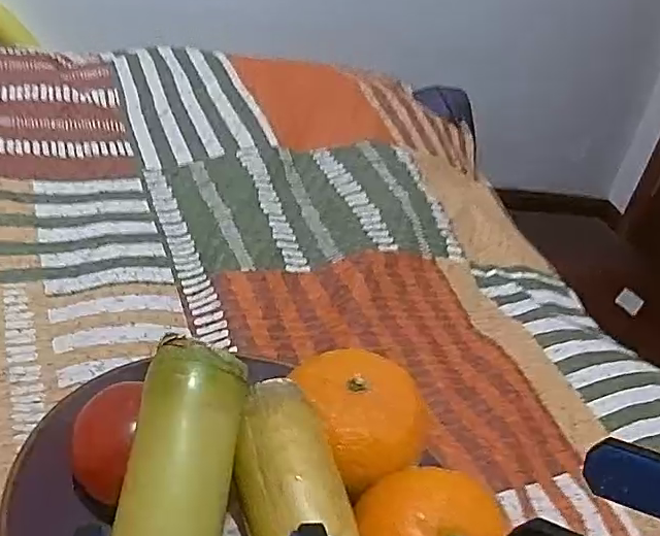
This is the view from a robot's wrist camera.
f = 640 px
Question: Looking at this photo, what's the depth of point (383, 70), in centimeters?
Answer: Close to 152.4 centimeters.

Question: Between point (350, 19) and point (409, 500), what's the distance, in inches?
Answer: About 53.5 inches, straight-line.

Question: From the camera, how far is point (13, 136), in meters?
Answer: 0.422 meters.

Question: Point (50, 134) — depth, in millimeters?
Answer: It's roughly 440 millimeters from the lens.

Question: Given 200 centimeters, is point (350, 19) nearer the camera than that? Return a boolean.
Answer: true

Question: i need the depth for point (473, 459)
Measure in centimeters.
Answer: The camera is 30.3 centimeters from point (473, 459).

